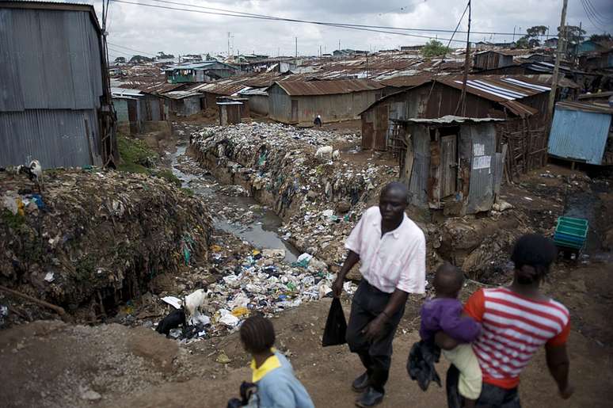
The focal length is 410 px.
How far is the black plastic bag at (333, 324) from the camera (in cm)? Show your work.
Endpoints: (336, 297), (333, 346)
Physical size ~ 37.8 cm
Size in pixels = sqrt((336 - 333)**2 + (346 - 297)**2) = 49 px
Depth = focal length * physical size / size in pixels = 410 * 37.8 / 49 = 316.3 cm
